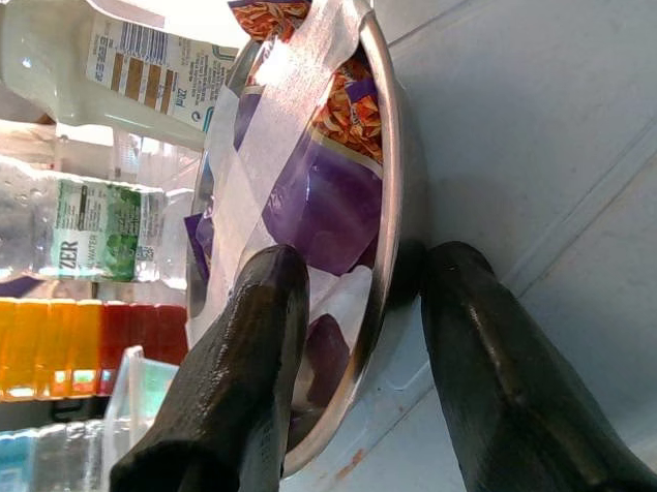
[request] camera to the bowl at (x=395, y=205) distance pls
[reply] 89 mm
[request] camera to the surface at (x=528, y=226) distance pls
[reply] 83 mm
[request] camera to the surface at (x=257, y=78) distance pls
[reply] 162 mm
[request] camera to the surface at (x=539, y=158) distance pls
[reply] 84 mm
